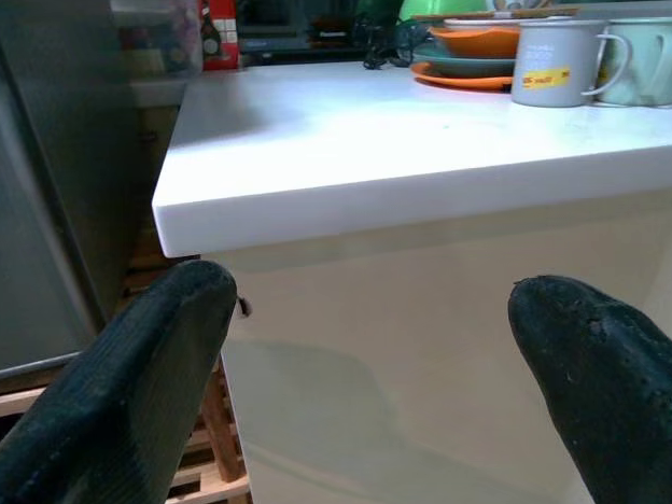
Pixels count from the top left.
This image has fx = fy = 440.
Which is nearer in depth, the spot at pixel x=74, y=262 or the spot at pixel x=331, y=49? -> the spot at pixel x=74, y=262
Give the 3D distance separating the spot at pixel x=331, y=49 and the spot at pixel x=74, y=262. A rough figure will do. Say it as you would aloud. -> seven hundred nineteen millimetres
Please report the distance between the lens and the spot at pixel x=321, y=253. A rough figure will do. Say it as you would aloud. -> two hundred ninety-three millimetres
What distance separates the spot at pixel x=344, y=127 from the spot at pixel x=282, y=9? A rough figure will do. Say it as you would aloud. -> seven hundred fifty-six millimetres
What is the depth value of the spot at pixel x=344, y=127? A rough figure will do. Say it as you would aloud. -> three hundred eighty-one millimetres
